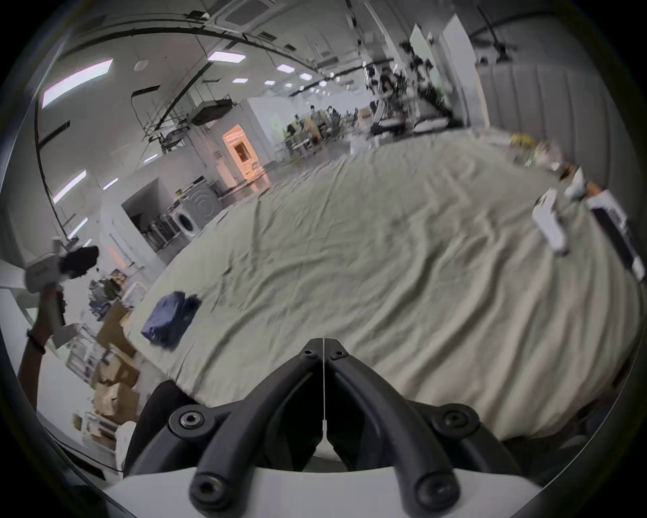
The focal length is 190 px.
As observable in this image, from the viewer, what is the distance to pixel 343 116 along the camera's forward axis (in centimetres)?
523.7

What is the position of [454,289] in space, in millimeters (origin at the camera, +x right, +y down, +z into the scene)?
(169, 39, 209)

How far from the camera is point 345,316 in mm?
249

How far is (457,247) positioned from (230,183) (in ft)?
26.986

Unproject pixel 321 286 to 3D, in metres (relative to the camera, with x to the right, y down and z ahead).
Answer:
(-0.003, 0.044, 0.308)

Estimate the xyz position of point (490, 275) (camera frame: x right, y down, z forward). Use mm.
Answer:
(223, 22, 192)

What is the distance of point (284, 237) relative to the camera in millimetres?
489

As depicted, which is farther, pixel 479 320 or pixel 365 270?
pixel 365 270

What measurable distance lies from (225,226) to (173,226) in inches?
264.61

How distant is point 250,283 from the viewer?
395 millimetres

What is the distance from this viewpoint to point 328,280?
0.313 m

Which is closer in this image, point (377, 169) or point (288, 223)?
point (288, 223)

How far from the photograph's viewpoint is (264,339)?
26.8 cm

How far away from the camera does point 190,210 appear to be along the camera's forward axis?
221.4 centimetres

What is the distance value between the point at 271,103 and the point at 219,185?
3.809 meters

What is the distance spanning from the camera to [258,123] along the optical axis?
558.9 cm

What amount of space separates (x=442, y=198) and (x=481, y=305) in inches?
10.40

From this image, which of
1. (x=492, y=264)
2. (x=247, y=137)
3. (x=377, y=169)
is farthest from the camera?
(x=247, y=137)

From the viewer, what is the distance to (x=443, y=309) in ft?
0.647

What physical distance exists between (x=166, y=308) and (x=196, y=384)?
25.2 cm

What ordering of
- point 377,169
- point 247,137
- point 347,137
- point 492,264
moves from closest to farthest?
point 492,264 → point 377,169 → point 347,137 → point 247,137

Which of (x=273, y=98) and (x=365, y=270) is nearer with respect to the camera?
(x=365, y=270)

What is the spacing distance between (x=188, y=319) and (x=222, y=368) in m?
0.226
